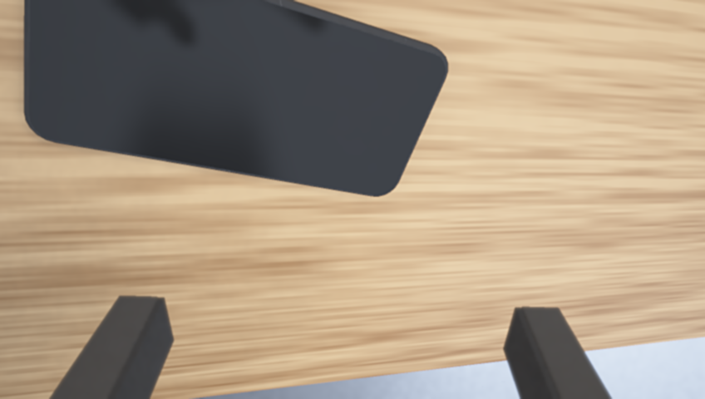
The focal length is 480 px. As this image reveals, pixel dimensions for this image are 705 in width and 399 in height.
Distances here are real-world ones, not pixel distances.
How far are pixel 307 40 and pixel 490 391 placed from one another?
82.14 inches

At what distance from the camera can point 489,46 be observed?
0.638 ft

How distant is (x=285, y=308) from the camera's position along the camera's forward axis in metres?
0.252

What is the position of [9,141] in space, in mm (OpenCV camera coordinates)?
(-123, -21, 171)

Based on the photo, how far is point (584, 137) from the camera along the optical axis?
234mm

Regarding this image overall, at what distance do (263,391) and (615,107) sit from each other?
1607 mm

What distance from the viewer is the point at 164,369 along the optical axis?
256 millimetres

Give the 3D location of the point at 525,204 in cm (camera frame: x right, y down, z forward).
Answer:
(9.1, 0.3, 25.1)

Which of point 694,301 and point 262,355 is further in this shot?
point 694,301

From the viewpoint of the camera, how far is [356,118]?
0.189 metres

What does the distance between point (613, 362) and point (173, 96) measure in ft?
7.860

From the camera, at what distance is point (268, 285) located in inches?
9.43

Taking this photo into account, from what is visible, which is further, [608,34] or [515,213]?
[515,213]

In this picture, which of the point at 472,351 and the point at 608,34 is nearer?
the point at 608,34

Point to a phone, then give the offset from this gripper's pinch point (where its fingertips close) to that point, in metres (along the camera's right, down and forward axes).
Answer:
(231, 87), offset (-0.041, -0.064, 0.077)

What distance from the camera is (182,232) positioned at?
0.210m

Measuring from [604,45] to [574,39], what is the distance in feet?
0.054

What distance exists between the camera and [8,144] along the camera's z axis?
0.171 meters
